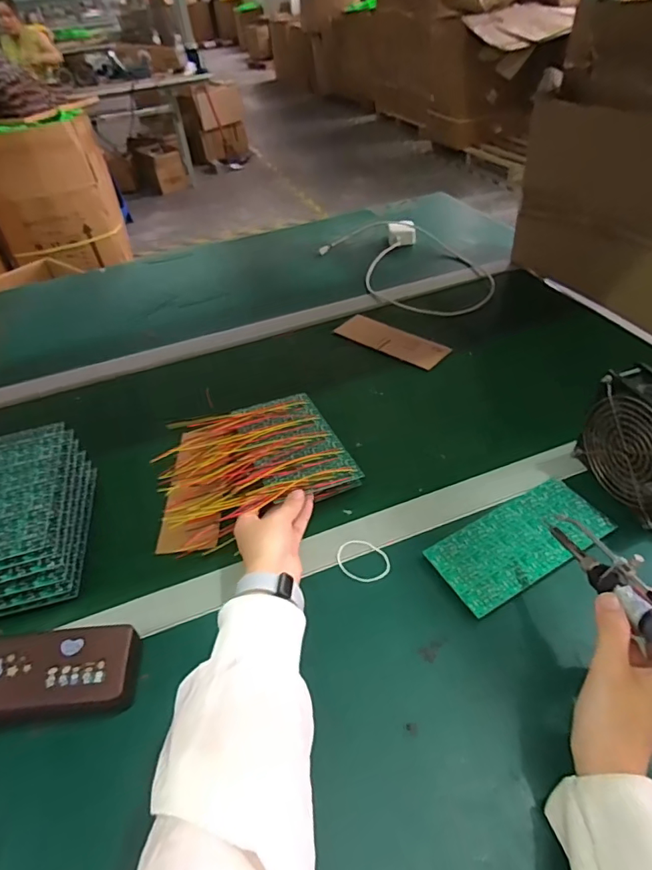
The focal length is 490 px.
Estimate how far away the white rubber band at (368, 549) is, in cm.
48.4
